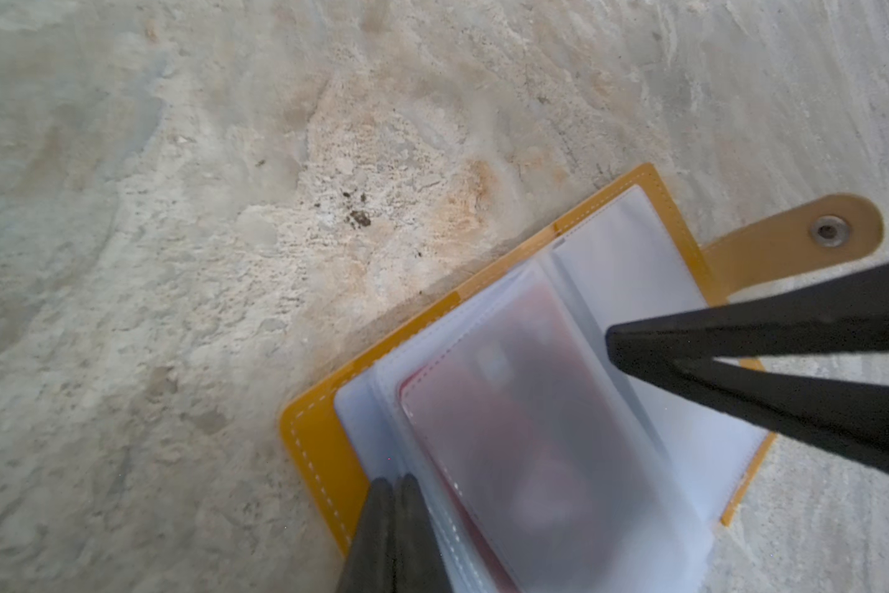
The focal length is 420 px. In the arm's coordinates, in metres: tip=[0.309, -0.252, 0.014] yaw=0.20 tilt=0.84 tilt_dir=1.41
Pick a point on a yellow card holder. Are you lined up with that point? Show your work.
Yellow card holder: at (313, 445)
Going straight down, the gripper lands at: (373, 492)
Error right in the picture ≈ -0.016 m
Error up in the picture ≈ 0.011 m
Picture right, in the arm's axes = (cos(yaw), sin(yaw)) = (cos(0.20), sin(0.20)) = (0.980, 0.199)
Picture up, in the arm's axes = (-sin(yaw), cos(yaw)) = (-0.199, 0.980)
Move = error right × picture right + error up × picture up = -0.016 × (0.980, 0.199) + 0.011 × (-0.199, 0.980) = (-0.018, 0.008) m
Target = tip + move = (0.309, -0.252) + (-0.018, 0.008) = (0.291, -0.244) m
Distance to move = √((-0.018)² + 0.008²) = 0.01970 m
Lined up (within 0.02 m)? 0.01970 < 0.02, so yes
